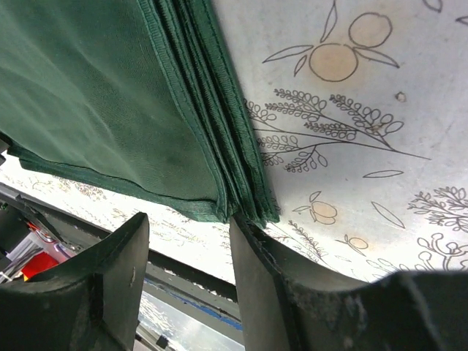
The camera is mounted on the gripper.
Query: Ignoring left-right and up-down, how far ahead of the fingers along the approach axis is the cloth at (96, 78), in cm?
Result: 3.4
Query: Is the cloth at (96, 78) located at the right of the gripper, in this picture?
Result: No
